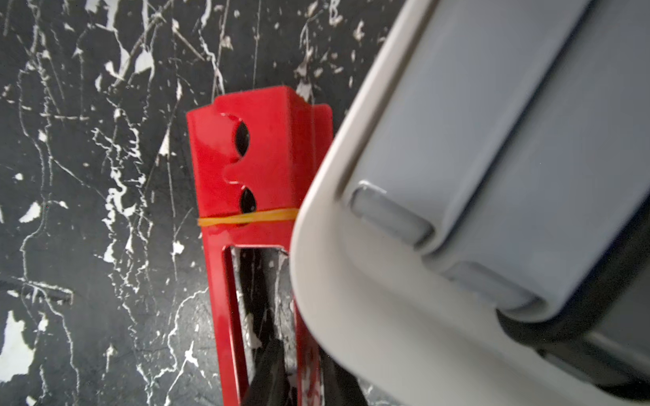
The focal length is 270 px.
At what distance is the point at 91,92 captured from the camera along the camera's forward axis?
109 mm

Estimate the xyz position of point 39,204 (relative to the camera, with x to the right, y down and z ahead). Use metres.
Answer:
(-0.138, 0.001, 0.118)

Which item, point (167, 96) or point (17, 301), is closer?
point (167, 96)

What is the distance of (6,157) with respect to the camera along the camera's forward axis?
11.8 cm

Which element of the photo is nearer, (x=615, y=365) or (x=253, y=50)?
(x=615, y=365)

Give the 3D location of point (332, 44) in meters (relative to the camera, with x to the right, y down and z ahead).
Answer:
(0.002, -0.053, 0.096)

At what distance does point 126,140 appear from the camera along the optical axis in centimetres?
10.9

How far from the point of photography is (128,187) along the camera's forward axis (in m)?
0.111

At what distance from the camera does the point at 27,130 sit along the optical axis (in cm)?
11.5

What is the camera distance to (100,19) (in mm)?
105

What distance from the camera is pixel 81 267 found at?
119 millimetres

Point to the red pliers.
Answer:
[257, 174]

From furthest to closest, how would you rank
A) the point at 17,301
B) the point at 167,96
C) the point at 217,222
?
the point at 17,301 → the point at 167,96 → the point at 217,222

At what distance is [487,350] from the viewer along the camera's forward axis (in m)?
0.098

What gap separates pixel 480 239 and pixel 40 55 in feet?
0.607

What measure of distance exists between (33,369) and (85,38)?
0.158 metres

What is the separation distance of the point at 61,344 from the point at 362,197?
16.7 centimetres

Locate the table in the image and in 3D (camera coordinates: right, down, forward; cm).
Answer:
[40, 166], at (-13.5, -1.6, 11.6)

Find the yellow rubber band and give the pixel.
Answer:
(249, 219)
